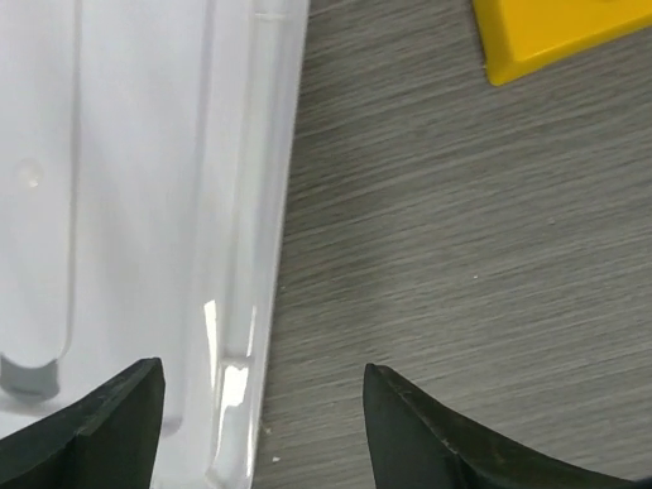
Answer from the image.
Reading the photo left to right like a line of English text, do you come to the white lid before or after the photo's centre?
before

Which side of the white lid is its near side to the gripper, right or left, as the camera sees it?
right

